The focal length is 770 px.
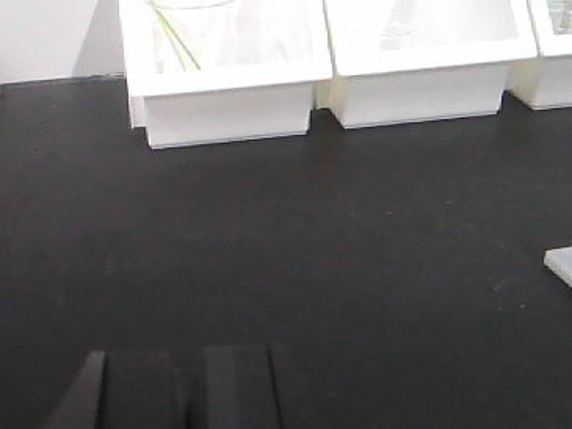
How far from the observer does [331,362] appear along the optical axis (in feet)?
1.27

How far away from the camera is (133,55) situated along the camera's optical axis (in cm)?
57.2

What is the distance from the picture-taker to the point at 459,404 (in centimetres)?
36.4

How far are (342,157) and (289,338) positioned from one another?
22.7 cm

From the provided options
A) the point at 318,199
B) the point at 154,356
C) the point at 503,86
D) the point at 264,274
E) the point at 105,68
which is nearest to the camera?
the point at 154,356

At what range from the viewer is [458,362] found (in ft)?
1.28

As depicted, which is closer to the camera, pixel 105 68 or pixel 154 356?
pixel 154 356

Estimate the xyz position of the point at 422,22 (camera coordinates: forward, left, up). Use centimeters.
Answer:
(78.7, -13.2, 18.8)

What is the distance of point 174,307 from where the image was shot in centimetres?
42.6

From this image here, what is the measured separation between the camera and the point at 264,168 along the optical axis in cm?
58.3

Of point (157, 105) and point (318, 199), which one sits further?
point (157, 105)

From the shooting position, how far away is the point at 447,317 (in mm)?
422

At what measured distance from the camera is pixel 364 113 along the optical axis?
642mm

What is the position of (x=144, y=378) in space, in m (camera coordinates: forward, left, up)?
(0.103, 0.019, -0.022)

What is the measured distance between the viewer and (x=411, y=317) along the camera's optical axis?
16.61 inches

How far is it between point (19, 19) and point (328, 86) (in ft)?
1.06

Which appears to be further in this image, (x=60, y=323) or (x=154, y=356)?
(x=60, y=323)

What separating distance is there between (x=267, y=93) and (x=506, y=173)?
0.18m

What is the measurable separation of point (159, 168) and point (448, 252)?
0.746ft

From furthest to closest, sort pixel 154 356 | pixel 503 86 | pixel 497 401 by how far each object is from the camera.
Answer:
1. pixel 503 86
2. pixel 497 401
3. pixel 154 356

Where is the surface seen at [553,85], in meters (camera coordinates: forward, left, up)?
(0.667, -0.214, 0.105)

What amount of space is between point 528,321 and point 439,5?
1.361ft

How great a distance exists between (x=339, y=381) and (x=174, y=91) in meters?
0.28
